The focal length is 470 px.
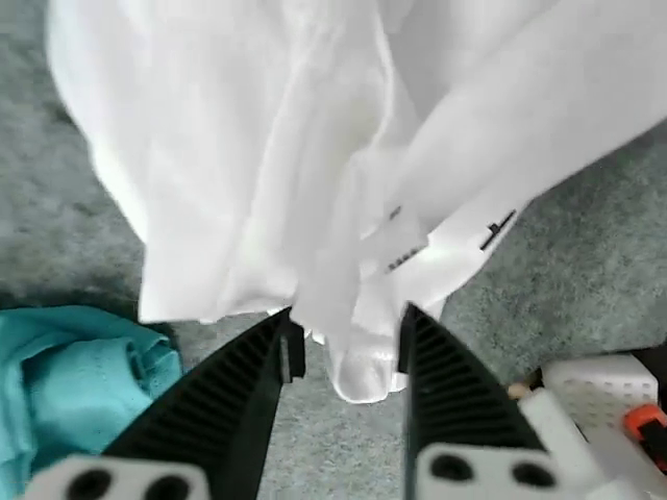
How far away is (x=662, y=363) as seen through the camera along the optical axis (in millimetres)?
241

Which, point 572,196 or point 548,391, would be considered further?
point 548,391

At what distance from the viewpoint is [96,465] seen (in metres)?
0.072

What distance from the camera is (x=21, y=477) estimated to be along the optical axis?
0.573 feet

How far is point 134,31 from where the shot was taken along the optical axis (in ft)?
0.455

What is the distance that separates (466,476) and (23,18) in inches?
6.96

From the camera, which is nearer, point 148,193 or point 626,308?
point 148,193

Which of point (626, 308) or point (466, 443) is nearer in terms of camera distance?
point (466, 443)

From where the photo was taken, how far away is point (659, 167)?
201mm

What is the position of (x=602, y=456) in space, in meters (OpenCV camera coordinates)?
(0.134, 0.100, 0.225)

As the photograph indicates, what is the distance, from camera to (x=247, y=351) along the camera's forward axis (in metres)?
0.111

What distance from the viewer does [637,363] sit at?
24.0 cm

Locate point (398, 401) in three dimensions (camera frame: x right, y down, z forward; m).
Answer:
(0.041, 0.082, 0.249)

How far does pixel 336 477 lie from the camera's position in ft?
0.900

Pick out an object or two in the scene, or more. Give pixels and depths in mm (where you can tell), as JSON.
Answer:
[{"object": "teal shirt", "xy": [74, 386], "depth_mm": 170}, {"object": "white shirt", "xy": [260, 156]}]

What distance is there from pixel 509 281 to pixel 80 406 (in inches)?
7.26

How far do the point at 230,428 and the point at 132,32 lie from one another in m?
0.115

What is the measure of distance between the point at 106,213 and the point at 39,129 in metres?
0.037
